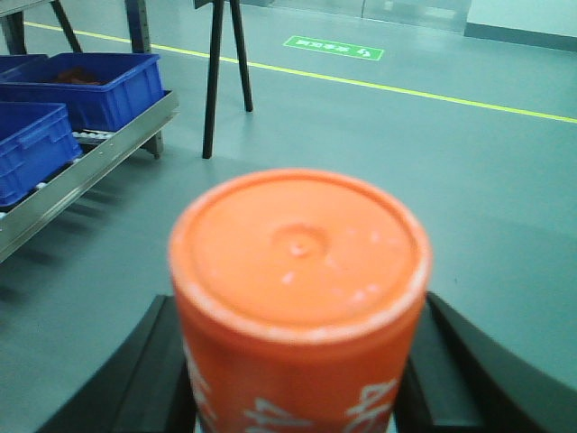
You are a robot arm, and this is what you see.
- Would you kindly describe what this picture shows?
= A round orange object with white markings is held close to the camera between dark gripper fingers, above a grey-green floor with blue bins on a metal frame at the left and a yellow line in the background.
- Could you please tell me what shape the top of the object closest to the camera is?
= Its top is round, with a small dimple in the middle.
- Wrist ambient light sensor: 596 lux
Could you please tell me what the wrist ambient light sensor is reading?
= 596 lux
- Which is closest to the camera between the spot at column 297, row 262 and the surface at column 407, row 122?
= spot at column 297, row 262
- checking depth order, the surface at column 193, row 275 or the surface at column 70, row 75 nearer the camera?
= surface at column 193, row 275
